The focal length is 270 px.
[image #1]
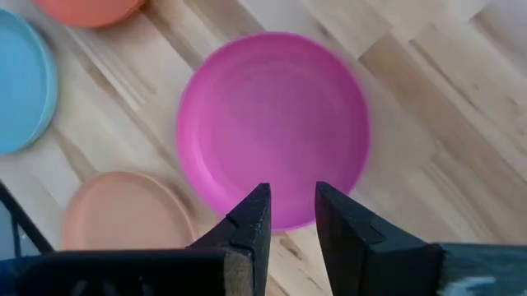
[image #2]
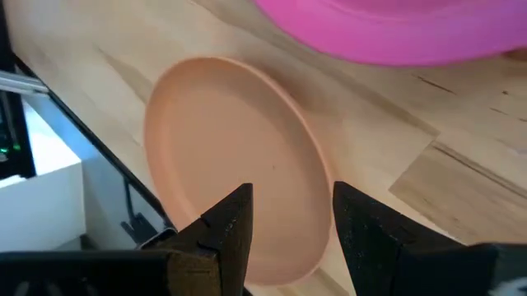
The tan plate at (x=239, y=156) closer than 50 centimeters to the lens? yes
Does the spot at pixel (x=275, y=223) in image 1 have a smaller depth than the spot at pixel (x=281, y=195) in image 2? no
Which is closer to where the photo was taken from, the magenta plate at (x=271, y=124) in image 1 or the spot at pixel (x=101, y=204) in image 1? the magenta plate at (x=271, y=124) in image 1
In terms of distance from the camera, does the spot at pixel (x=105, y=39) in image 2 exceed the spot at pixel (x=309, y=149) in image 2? yes
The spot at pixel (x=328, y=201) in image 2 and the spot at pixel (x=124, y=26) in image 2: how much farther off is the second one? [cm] around 7.5 centimeters
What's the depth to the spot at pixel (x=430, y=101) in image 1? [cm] around 25.4 centimeters
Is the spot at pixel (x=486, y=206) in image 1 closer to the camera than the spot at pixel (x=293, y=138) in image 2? no
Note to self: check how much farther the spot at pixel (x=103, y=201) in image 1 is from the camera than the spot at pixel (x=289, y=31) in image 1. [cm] around 6.4 centimeters
